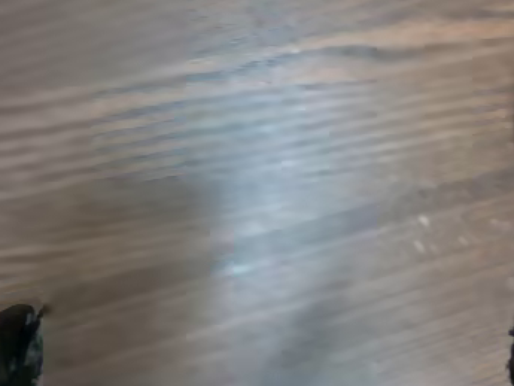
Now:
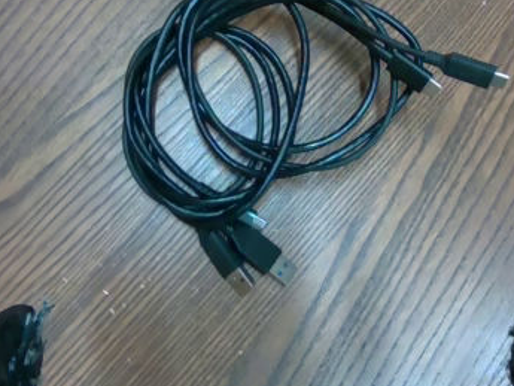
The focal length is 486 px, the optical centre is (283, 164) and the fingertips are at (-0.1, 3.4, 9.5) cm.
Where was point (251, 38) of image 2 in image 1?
out of view
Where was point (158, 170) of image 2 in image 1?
out of view
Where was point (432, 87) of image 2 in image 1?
out of view
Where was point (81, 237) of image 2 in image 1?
[432, 142]
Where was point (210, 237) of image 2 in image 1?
out of view
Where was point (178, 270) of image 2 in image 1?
[505, 247]
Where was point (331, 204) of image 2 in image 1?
out of view
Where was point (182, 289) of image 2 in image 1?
[499, 272]
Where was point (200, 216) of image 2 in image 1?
out of view
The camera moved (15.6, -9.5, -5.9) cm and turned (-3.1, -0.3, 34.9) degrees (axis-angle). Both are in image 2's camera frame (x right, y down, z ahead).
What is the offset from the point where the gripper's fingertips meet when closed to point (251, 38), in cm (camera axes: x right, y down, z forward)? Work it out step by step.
Same point in image 1: out of view, so can't triangulate
Depth ~ 28.4 cm
Right of the camera = (x - centre x) * depth / focal length = (251 - 283) * 28.4 / 486 = -1.9 cm
Down from the camera = (y - centre y) * depth / focal length = (38 - 164) * 28.4 / 486 = -7.4 cm
From the fingertips = (right, down, depth) - fingertips = (-1.9, -7.4, 28.4) - (-0.1, 3.4, 9.5) = (-1.8, -10.8, 18.9) cm
Would the fingertips close on that exact spot? no
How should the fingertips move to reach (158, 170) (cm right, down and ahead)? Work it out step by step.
Same point in image 1: out of view, so can't triangulate
Depth ~ 26.2 cm
Right of the camera = (x - centre x) * depth / focal length = (158 - 283) * 26.2 / 486 = -6.7 cm
Down from the camera = (y - centre y) * depth / focal length = (170 - 164) * 26.2 / 486 = 0.3 cm
From the fingertips = (right, down, depth) - fingertips = (-6.7, 0.3, 26.2) - (-0.1, 3.4, 9.5) = (-6.6, -3.1, 16.7) cm
Would the fingertips close on that exact spot? no
